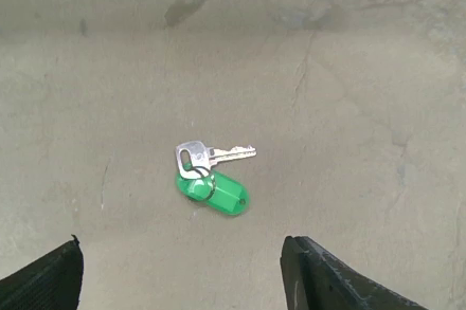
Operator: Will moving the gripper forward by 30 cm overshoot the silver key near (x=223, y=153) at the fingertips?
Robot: yes
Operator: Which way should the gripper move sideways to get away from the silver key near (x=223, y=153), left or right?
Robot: left
